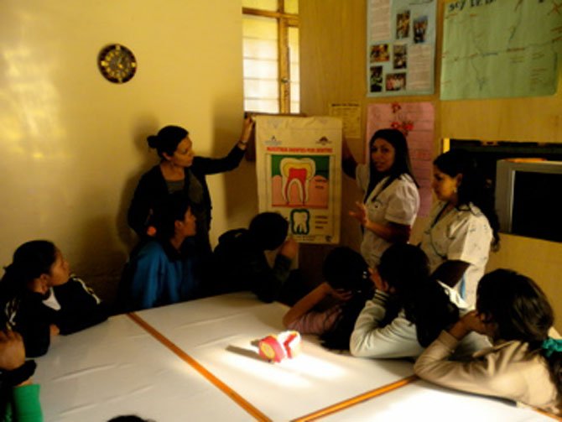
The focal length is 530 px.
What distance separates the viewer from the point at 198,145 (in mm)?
3598

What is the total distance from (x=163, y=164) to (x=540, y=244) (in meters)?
2.03

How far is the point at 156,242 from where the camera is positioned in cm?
243

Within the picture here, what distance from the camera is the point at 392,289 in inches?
66.3

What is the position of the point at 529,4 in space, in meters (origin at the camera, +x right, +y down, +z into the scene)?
(1.04, -0.87, 2.21)

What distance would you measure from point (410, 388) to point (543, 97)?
1.41 meters

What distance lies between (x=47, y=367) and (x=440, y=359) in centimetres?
125

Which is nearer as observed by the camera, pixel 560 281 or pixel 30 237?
pixel 560 281

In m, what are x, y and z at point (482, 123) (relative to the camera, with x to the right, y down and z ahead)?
(0.95, -0.41, 2.48)

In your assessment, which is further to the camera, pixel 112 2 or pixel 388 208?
pixel 112 2

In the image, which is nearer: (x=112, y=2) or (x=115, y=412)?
(x=115, y=412)

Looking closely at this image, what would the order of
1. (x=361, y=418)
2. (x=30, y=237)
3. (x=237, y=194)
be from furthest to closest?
(x=237, y=194) → (x=30, y=237) → (x=361, y=418)

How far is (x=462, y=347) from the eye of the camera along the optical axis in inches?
65.1

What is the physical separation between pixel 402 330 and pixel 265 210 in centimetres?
175

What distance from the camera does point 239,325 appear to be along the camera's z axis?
207cm

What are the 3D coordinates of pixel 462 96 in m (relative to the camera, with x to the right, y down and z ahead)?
(0.88, -0.56, 2.55)

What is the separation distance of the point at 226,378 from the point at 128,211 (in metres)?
1.81

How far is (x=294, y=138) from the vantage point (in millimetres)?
3229

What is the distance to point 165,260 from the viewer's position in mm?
2412

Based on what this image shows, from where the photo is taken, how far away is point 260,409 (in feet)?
4.66

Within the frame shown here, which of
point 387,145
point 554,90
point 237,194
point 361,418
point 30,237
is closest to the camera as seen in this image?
point 361,418

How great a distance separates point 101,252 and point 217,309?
1.38 m

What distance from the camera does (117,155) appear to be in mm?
3270
